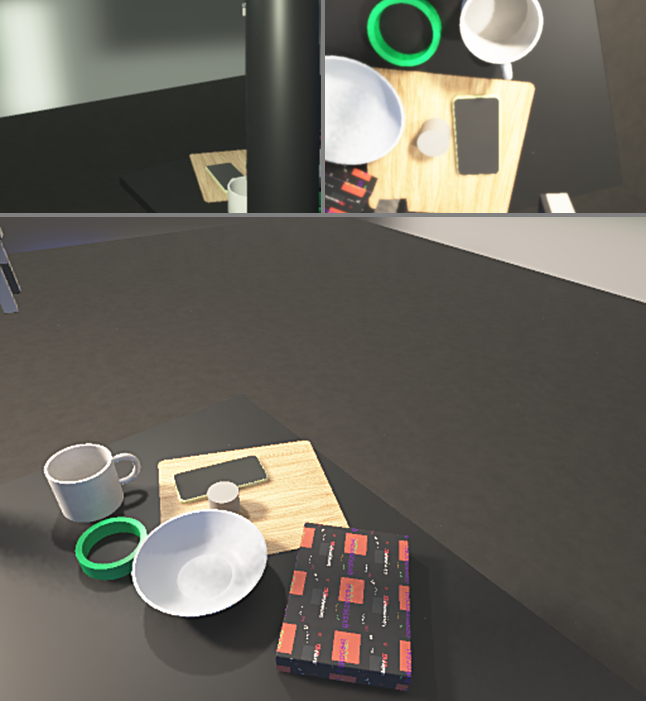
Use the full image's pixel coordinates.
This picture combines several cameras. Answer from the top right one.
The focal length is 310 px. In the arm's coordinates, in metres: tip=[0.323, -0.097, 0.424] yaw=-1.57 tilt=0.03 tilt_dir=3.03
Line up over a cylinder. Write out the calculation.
Cylinder: at (435, 137)
Going straight down, the gripper lands at: (469, 13)
Gap right in the image ≈ -0.055 m
Gap up in the image ≈ -0.174 m
Image right, in the arm's axes = (cos(yaw), sin(yaw)) = (cos(-1.57), sin(-1.57)) = (0.001, -1.000)
Image up, in the arm's axes = (-sin(yaw), cos(yaw)) = (1.000, 0.001)
Move = gap right × image right + gap up × image up = -0.055 × (0.001, -1.000) + (-0.174) × (1.000, 0.001) = (-0.174, 0.055) m
Target = tip + move = (0.323, -0.097) + (-0.174, 0.055) = (0.149, -0.042) m
Length of the move = √((-0.174)² + 0.055²) = 0.182 m
Lined up to begin with (within 0.02 m)? 0.182 ≥ 0.02, so no
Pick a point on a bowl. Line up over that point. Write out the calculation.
Bowl: at (339, 110)
Going straight down, the gripper lands at: (469, 13)
Gap right in the image ≈ -0.198 m
Gap up in the image ≈ -0.142 m
Image right, in the arm's axes = (cos(yaw), sin(yaw)) = (cos(-1.57), sin(-1.57)) = (0.001, -1.000)
Image up, in the arm's axes = (-sin(yaw), cos(yaw)) = (1.000, 0.001)
Move = gap right × image right + gap up × image up = -0.198 × (0.001, -1.000) + (-0.142) × (1.000, 0.001) = (-0.142, 0.198) m
Target = tip + move = (0.323, -0.097) + (-0.142, 0.198) = (0.181, 0.101) m
Length of the move = √((-0.142)² + 0.198²) = 0.244 m
Lined up to begin with (within 0.02 m)? 0.244 ≥ 0.02, so no
